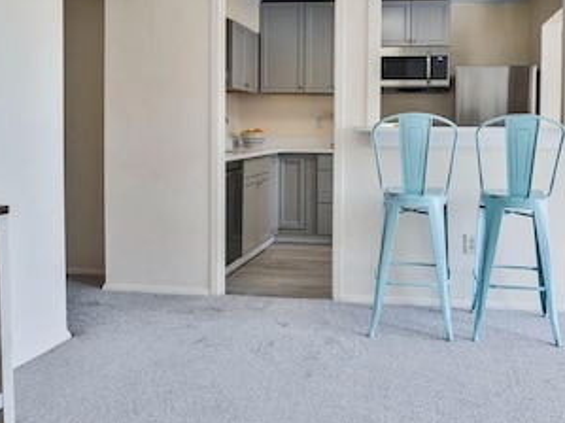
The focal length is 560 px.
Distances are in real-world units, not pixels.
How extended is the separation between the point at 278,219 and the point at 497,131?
2737 mm

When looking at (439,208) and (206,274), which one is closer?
(439,208)

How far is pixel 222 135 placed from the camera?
149 inches

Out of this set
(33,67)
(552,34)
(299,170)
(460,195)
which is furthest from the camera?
(299,170)

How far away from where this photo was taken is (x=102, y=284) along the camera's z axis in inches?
167

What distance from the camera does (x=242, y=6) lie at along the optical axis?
512 centimetres

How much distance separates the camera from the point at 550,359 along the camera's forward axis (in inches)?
103

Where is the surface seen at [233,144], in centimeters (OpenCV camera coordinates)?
(-45, -68, 563)

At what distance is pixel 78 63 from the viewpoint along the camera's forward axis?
450cm

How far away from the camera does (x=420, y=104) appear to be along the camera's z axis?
545cm

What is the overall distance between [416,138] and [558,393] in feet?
4.54

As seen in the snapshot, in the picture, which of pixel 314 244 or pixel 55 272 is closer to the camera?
pixel 55 272

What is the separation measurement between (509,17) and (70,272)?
182 inches

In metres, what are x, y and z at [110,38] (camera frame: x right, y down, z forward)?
(-1.13, -1.17, 3.86)

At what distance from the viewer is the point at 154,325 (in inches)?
132

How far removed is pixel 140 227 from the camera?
3.99 meters

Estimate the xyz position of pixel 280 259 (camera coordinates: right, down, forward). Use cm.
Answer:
(2, 40, 491)

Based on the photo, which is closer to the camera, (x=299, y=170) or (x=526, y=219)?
(x=526, y=219)

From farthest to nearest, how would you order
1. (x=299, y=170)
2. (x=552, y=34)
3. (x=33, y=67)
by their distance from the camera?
1. (x=299, y=170)
2. (x=552, y=34)
3. (x=33, y=67)

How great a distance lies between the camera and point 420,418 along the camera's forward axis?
2.17 meters

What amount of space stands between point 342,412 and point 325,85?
3804 mm

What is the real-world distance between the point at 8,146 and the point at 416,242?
229 centimetres

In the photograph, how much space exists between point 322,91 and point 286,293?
240cm
